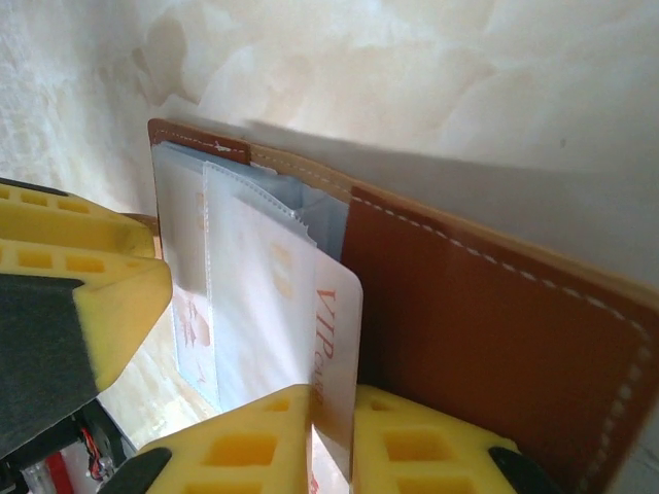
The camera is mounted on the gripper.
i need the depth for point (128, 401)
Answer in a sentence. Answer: The distance from the camera to point (128, 401) comes out to 29.8 cm.
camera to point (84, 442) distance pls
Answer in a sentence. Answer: Measured from the camera, point (84, 442) is 40.7 cm away.
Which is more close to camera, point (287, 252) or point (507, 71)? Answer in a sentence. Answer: Weighing point (287, 252) against point (507, 71) for camera distance, the nearer is point (507, 71).
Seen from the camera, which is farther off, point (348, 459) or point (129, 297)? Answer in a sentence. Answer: Between point (348, 459) and point (129, 297), the greater distance from the camera belongs to point (129, 297).
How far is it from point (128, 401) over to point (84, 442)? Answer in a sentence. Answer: Point (84, 442) lies at a distance from point (128, 401) of about 16.9 cm.
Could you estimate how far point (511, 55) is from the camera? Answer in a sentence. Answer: Point (511, 55) appears at a camera distance of 6.5 cm.
